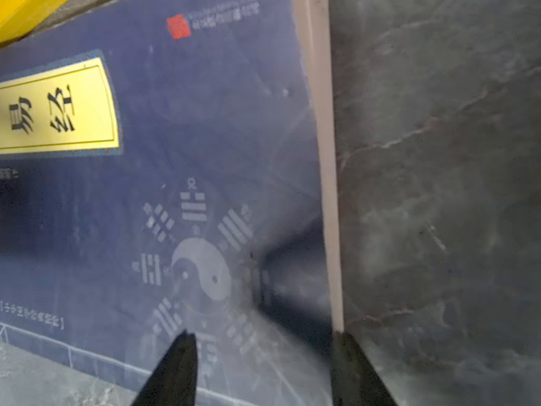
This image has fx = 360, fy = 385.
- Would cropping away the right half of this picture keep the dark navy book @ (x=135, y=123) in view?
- Yes
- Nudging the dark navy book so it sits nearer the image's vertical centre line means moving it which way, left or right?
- Right
